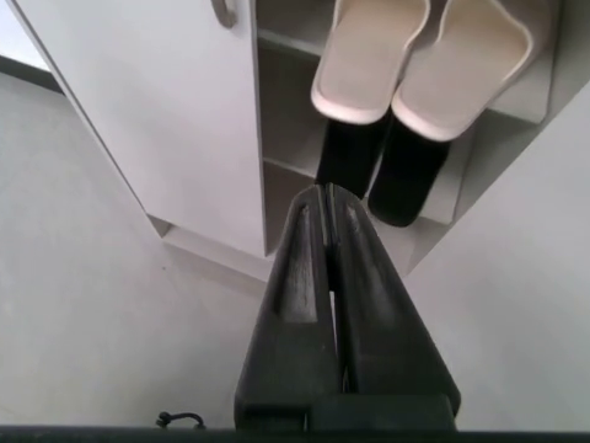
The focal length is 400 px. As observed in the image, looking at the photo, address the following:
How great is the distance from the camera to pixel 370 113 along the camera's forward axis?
0.372 meters

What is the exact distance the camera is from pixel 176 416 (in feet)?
2.604

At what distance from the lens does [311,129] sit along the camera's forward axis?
0.589 m

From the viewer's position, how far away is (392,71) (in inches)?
15.28
